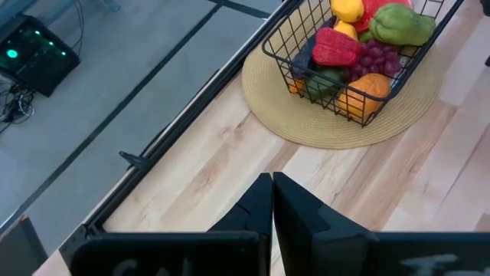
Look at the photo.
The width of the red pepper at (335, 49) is 7 cm.
